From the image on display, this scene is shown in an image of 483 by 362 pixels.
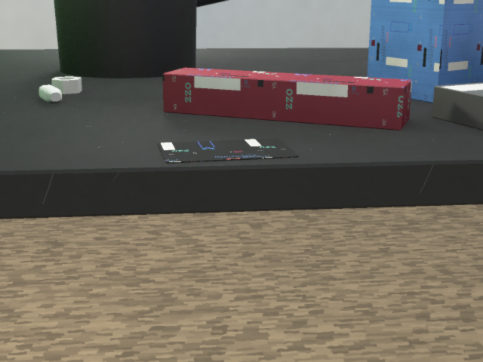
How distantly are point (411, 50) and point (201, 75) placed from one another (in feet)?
0.699

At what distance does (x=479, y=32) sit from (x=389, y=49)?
83 mm

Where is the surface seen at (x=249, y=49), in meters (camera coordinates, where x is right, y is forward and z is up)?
(0.013, 1.141, 0.209)

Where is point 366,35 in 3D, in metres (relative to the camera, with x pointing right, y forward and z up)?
(0.618, 3.561, 0.719)

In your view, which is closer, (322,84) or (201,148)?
(201,148)

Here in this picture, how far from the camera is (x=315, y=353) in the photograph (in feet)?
6.607

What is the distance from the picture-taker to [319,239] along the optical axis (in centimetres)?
288.8

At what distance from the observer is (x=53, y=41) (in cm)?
370.9

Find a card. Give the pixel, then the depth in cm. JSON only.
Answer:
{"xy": [225, 150], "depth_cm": 47.4}

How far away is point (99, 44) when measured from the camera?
80.0 cm

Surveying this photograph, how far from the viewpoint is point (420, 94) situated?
0.672 meters

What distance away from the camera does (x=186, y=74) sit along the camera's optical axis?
1.952 feet

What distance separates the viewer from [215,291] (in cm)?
240.5

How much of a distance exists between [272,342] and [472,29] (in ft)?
5.040

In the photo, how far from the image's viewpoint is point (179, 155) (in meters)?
0.459

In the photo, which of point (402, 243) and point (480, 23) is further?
point (402, 243)

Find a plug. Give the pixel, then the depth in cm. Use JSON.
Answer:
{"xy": [50, 93], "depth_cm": 64.1}

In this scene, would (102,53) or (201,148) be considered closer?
(201,148)

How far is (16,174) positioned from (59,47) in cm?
45.8
